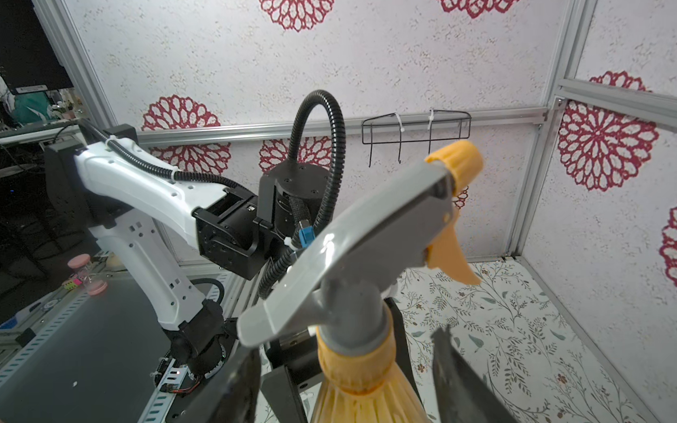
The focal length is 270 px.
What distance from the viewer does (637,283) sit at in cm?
46.1

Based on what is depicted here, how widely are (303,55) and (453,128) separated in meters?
0.37

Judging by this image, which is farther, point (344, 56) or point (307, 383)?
point (344, 56)

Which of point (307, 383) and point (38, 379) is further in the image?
point (38, 379)

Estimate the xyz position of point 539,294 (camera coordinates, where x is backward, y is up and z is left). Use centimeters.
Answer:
(-64.2, -18.4, -48.4)

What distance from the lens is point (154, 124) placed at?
663 millimetres

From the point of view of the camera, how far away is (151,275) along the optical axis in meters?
0.43

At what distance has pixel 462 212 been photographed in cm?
75.2

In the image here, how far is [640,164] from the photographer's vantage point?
438mm

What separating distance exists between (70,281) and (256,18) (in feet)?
2.77

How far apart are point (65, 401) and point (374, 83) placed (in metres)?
0.85

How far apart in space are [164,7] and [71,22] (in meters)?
0.20

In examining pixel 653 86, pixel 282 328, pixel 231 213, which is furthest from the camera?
pixel 653 86

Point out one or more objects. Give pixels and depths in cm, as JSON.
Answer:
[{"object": "nozzle", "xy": [374, 233], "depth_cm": 8.5}]

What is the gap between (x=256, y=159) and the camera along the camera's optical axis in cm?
69.3

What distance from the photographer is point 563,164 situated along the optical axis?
0.60 metres

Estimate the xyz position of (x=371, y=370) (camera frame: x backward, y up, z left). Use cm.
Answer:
(-10.1, -5.4, -1.2)

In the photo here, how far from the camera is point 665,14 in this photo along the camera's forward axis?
0.38m
